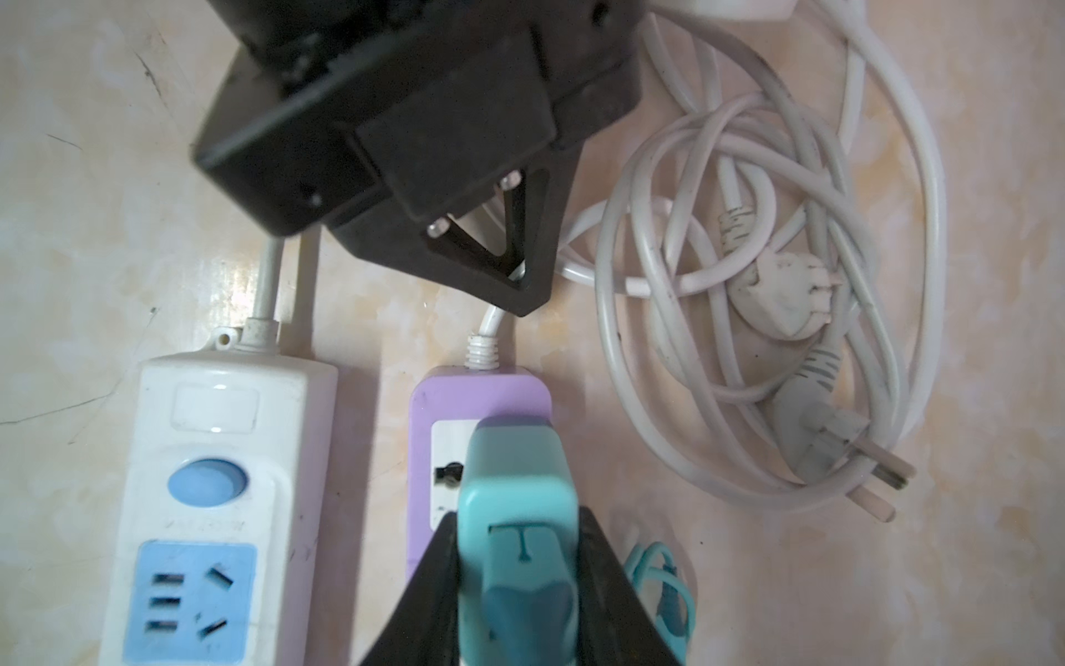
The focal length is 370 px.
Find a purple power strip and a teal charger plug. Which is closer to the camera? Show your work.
Purple power strip: at (456, 394), depth ≈ 12.3 cm
Teal charger plug: at (519, 493), depth ≈ 7.7 cm
Depths: 7.7 < 12.3
Answer: teal charger plug
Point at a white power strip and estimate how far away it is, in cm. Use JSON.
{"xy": [212, 574], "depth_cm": 11.6}
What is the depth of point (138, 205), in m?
0.144
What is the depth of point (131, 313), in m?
0.142
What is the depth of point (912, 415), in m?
0.178
